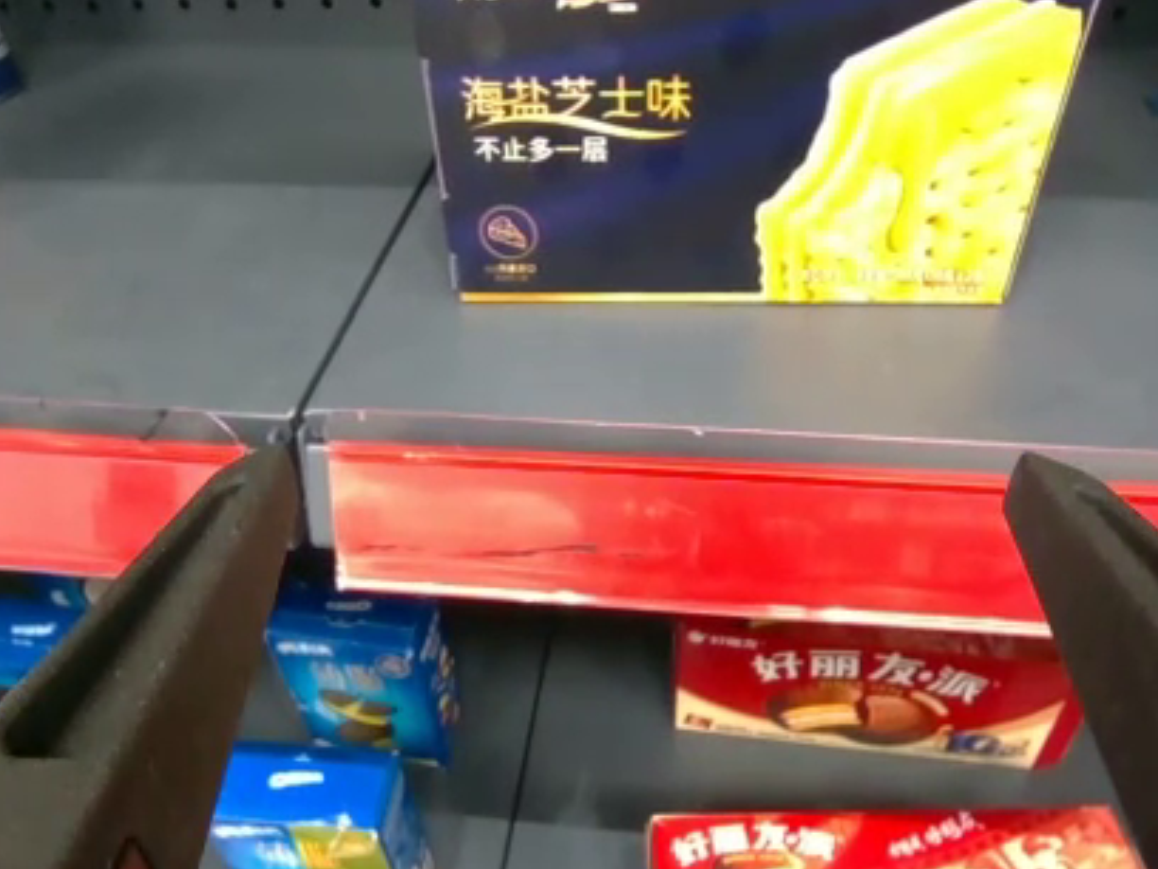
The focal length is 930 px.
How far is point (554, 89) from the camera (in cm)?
26.4
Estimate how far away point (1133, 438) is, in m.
0.26
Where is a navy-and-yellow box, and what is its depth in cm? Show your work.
Pixel: (713, 149)
Edges: (438, 150), (1048, 150)
Span in the image = 1048 - 438 = 610 px
Physical span: about 18.6 cm
Distance from the camera = focal length * physical span / span in the image = 930 * 18.6 / 610 = 28.4 cm
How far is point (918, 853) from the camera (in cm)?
49.8
